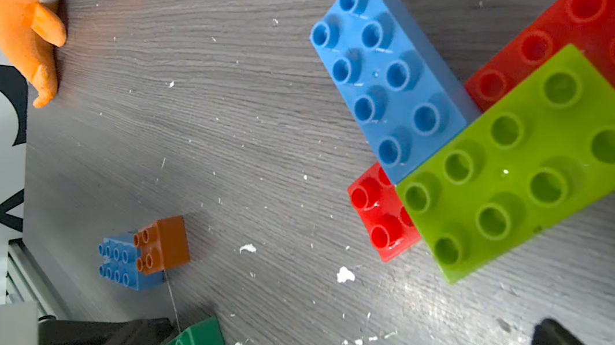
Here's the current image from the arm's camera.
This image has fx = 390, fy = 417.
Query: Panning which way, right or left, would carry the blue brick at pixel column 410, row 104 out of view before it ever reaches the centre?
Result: left
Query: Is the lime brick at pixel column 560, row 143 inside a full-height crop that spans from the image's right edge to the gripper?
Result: yes
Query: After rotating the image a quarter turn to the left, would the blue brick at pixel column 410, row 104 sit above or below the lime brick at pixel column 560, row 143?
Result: below
